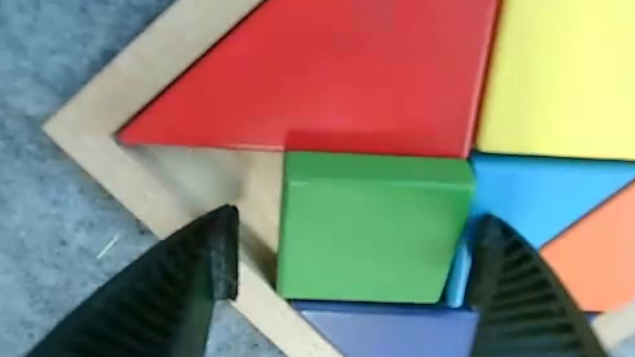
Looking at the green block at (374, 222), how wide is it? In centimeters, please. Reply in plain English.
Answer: For the green block at (374, 222), the width is 3.5 centimeters.
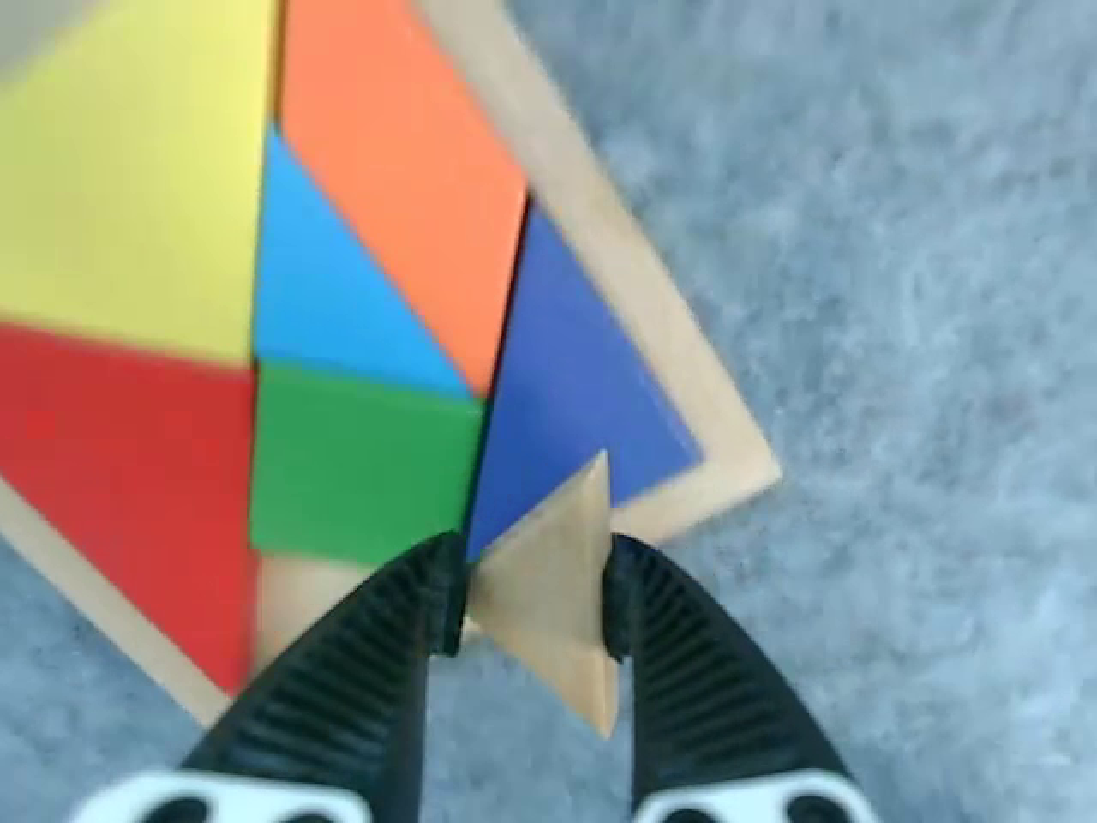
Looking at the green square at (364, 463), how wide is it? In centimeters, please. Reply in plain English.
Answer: For the green square at (364, 463), the width is 3.5 centimeters.
